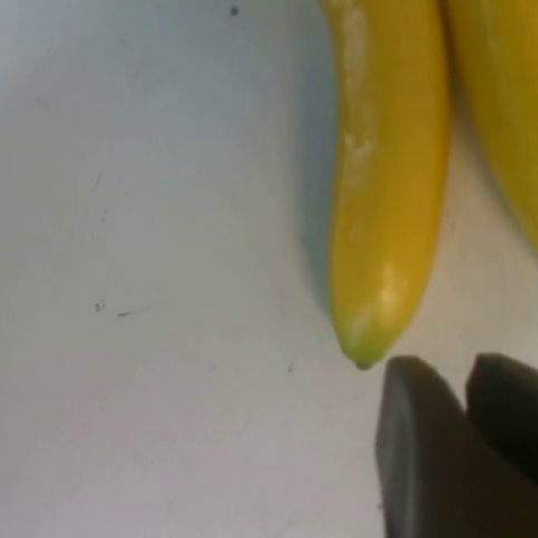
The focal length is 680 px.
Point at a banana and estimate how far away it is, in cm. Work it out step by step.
Pixel: (389, 42)
Edges: (336, 184), (443, 180)
Size in pixels = √((443 − 336)² + (184 − 180)²) = 107 px
Physical size ≈ 3.4 cm
Depth = focal length × physical size ÷ size in pixels = 680 × 3.4 ÷ 107 = 21.6 cm
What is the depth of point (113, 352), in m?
0.284
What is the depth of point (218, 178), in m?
0.275
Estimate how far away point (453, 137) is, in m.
0.243
